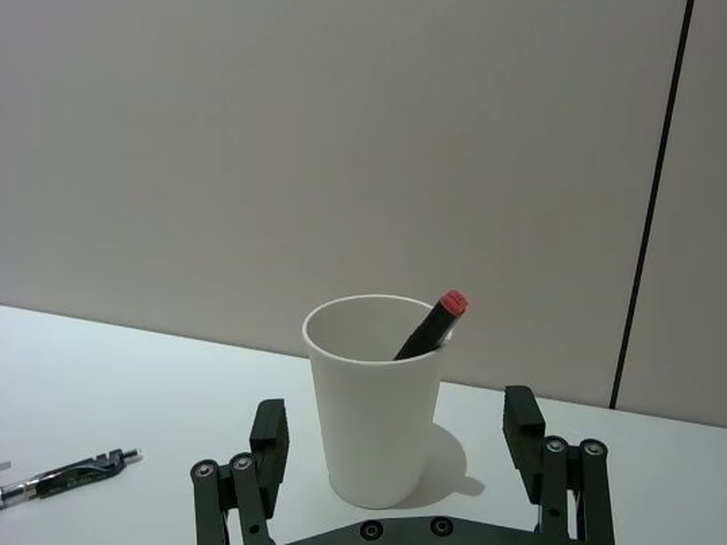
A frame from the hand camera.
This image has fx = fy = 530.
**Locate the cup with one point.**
(375, 402)

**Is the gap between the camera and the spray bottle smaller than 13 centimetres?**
Not in frame

